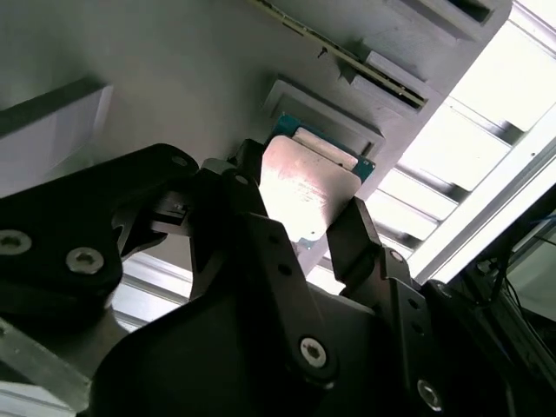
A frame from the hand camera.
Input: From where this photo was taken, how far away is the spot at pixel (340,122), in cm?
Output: roughly 15.7 centimeters
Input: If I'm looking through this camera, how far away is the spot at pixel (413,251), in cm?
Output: roughly 21.8 centimeters
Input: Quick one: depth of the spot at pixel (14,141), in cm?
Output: roughly 11.1 centimeters
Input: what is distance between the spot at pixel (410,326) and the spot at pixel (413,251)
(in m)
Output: roughly 0.144 meters
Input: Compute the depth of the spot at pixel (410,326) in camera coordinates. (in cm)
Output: roughly 8.5 centimeters
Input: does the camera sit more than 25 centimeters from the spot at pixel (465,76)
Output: nope
